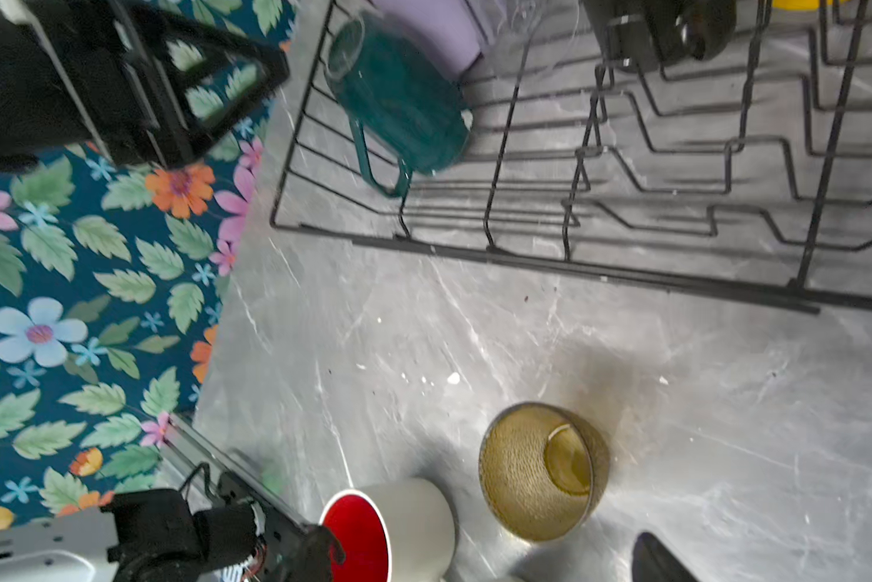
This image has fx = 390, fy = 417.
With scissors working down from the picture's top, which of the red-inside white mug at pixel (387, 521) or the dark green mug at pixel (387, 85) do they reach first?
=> The dark green mug
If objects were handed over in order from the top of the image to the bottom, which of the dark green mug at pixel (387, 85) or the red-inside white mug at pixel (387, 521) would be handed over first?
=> The dark green mug
